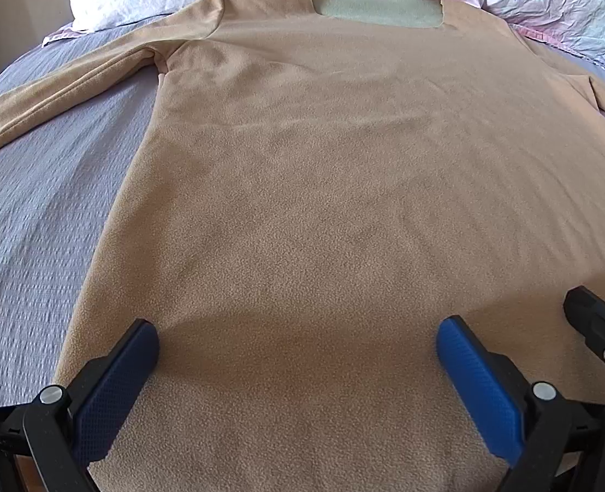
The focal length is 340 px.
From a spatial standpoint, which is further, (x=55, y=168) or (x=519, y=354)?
(x=55, y=168)

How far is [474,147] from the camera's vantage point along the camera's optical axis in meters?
0.213

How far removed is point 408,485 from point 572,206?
216mm

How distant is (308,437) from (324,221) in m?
0.104

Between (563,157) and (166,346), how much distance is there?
320 mm

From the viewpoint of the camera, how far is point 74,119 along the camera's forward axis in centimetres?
21.7

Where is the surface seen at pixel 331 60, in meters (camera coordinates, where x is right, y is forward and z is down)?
(0.028, 0.275, -0.170)

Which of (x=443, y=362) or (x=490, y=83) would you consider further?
(x=490, y=83)

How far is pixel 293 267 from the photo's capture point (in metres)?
0.154

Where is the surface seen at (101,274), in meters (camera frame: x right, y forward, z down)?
(-0.097, 0.141, 0.015)

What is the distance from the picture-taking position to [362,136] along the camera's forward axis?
0.213 metres

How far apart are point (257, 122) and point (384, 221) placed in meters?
0.112

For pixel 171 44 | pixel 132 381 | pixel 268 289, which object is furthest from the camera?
pixel 171 44

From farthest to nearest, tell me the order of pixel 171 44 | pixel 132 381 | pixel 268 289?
pixel 171 44
pixel 268 289
pixel 132 381

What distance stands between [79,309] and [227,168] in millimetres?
114

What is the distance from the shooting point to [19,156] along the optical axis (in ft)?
0.628

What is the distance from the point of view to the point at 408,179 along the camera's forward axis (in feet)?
0.627

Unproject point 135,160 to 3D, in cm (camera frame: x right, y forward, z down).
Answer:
(-10.6, 18.8, -5.3)

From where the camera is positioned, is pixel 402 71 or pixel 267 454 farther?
pixel 402 71

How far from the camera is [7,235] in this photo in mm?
150

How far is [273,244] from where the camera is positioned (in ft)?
0.529

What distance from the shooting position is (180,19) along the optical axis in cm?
30.9

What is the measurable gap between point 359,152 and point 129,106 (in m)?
0.185
